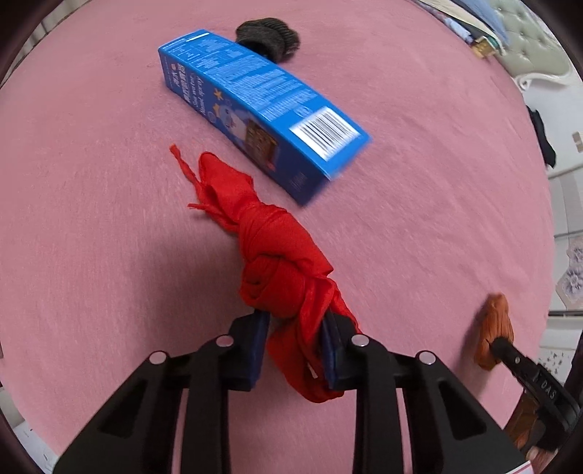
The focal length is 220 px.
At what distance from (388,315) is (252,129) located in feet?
0.522

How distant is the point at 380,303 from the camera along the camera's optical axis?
6.08 inches

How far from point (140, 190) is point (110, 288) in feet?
0.235

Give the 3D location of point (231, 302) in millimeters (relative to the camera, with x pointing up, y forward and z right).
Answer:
(-35, 131, -38)

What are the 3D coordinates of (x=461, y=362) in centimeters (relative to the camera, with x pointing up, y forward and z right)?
(-13.1, 17.0, 18.7)

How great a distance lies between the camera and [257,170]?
146 millimetres

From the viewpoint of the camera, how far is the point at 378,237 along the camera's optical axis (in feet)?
0.528

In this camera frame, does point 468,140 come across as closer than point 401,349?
No

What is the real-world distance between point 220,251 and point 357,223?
0.316ft

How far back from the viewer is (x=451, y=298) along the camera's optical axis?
0.173 metres

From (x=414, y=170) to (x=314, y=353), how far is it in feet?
0.591

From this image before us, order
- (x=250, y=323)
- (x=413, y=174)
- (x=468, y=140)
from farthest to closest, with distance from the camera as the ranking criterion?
1. (x=468, y=140)
2. (x=413, y=174)
3. (x=250, y=323)

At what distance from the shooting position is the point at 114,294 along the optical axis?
0.114 metres

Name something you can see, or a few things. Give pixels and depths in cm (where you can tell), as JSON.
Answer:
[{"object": "grey sock", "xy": [272, 37]}, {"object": "pink blanket", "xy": [91, 237]}, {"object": "blue box", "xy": [262, 109], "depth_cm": 10.3}, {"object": "orange sock", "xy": [496, 328]}]

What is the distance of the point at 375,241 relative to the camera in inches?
6.30

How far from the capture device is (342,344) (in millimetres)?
79

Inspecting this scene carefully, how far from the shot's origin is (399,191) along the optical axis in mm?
172

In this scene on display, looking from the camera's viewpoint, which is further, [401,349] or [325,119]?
[401,349]
